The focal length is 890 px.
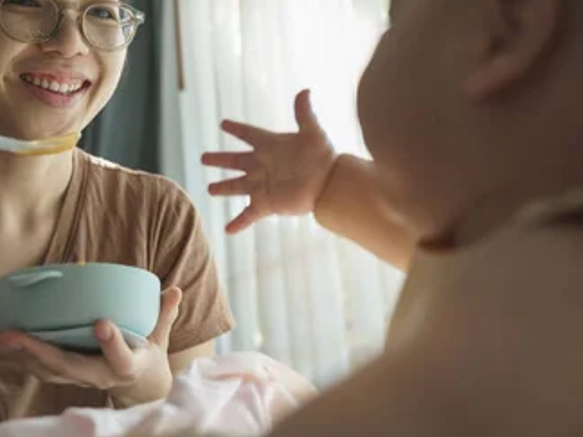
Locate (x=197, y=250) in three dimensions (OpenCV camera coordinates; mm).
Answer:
(-131, 45, 1241)

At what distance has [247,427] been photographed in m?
0.59

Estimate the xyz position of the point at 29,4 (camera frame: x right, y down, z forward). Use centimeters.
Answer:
(-34, -28, 115)

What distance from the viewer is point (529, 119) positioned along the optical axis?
40cm

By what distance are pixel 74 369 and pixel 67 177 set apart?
427 millimetres

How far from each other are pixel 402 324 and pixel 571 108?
0.49 feet

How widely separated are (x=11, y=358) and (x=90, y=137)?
147 cm

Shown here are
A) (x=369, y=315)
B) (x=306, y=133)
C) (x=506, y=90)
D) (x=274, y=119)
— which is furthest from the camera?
(x=274, y=119)

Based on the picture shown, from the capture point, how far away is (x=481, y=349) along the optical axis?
0.31 meters

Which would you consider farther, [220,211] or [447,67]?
[220,211]

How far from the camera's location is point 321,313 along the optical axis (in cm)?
158

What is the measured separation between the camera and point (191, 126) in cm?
215

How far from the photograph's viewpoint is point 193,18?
2146 mm

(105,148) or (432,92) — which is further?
(105,148)

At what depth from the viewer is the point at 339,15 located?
159cm

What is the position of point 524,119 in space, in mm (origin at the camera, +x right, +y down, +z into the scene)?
(106, -45, 406)

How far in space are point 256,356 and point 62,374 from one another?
229 mm

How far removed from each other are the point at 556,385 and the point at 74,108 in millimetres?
969

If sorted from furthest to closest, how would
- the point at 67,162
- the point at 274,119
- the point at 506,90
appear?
the point at 274,119 → the point at 67,162 → the point at 506,90

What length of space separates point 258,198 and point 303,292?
80 centimetres

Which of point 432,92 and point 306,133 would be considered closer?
point 432,92

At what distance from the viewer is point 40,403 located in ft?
3.31

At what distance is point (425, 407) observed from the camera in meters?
0.31
